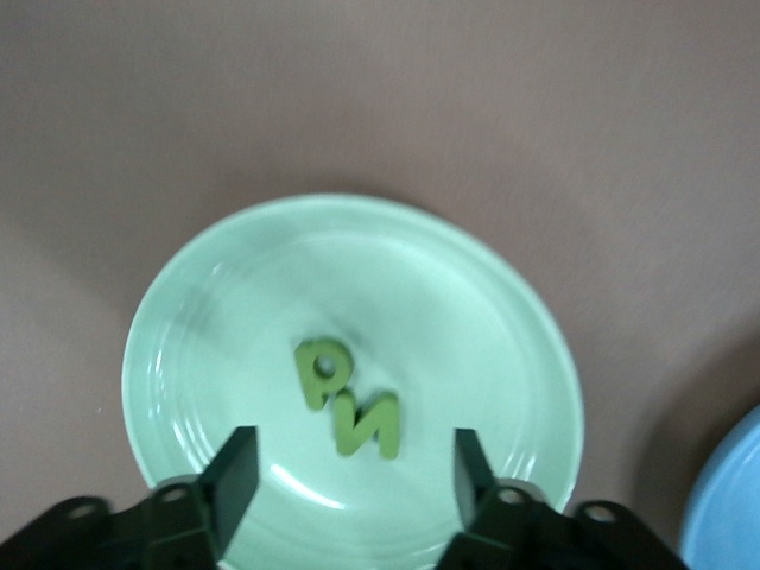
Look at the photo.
Q: Pretend the robot grabs the blue plate at [721, 529] and brings it to the green plate at [442, 329]. Does the gripper carry it left or right in the frame?
A: left
Q: Relative to the green letter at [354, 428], which way is the blue plate at [721, 529] in the photo: right or left?
A: right
Q: in the photo, does the green plate at [442, 329] have to go down or up to get to the blue plate at [721, 529]?
A: down
